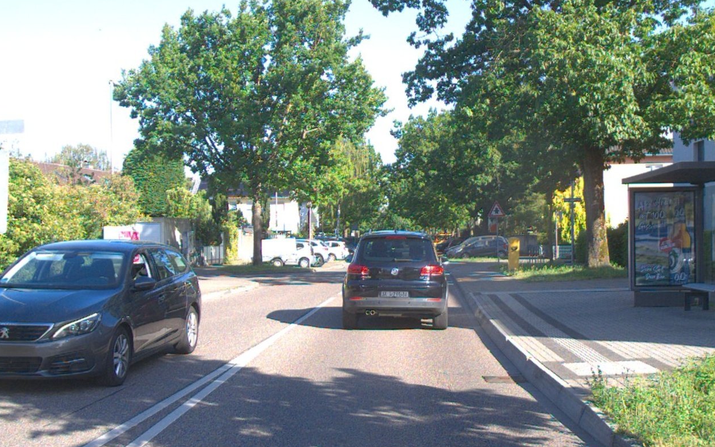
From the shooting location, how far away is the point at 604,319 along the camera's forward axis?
49.4ft

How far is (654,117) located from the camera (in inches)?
1019

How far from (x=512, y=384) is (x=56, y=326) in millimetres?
4878

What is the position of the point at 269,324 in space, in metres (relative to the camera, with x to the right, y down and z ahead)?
(-1.57, 1.74, 16.61)

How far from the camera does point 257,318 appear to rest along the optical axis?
17.8 metres

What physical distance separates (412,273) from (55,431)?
8323 mm

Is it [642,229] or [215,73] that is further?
[215,73]

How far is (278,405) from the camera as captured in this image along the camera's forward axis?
28.7ft

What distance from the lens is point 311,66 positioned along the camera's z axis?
129 feet

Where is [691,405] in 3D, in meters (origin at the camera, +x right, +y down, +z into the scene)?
(2.63, 1.36, 7.15)

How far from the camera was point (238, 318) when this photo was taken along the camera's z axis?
17.9m

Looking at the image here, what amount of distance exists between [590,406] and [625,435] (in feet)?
3.59

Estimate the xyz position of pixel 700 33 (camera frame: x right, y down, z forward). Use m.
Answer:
(10.16, -5.36, 27.17)

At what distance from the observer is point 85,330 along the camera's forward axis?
31.2ft

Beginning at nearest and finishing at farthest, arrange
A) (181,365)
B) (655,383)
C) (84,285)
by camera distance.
(655,383) < (84,285) < (181,365)

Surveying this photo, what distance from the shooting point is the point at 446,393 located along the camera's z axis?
948cm

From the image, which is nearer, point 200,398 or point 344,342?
point 200,398

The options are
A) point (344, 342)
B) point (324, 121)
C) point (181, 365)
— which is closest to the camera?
point (181, 365)

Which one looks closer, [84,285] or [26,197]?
[84,285]

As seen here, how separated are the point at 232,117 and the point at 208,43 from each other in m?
4.34

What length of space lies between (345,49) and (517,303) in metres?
25.4

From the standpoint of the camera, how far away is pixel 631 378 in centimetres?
805

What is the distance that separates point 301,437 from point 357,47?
1428 inches
